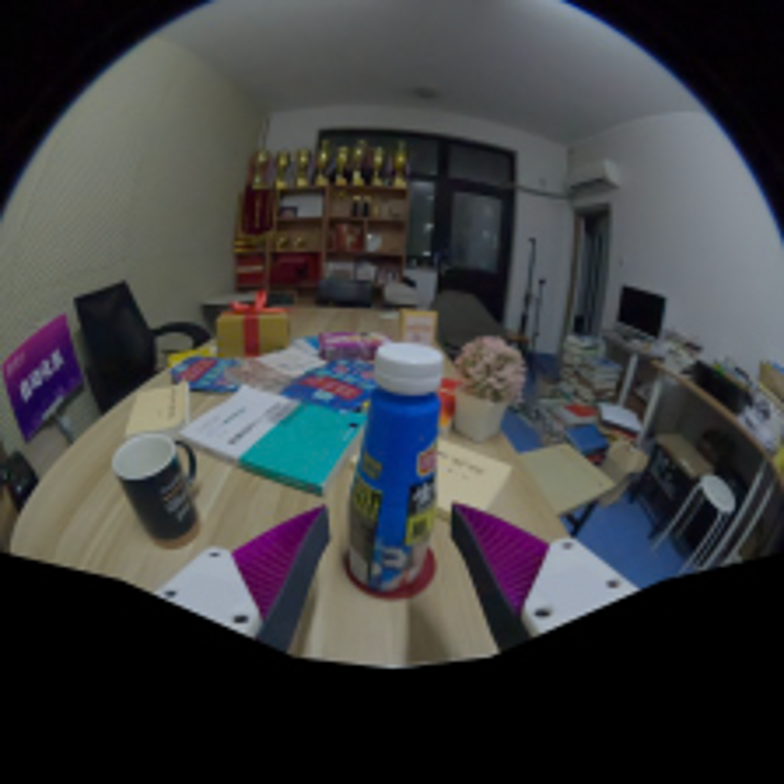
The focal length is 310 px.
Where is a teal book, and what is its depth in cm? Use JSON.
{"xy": [306, 446], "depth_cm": 41.1}
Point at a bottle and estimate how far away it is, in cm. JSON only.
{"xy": [397, 463], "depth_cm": 17.3}
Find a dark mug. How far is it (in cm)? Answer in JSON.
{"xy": [155, 484], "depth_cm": 20.0}
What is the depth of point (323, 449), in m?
0.406
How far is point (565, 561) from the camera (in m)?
0.079
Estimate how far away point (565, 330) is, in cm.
349.1
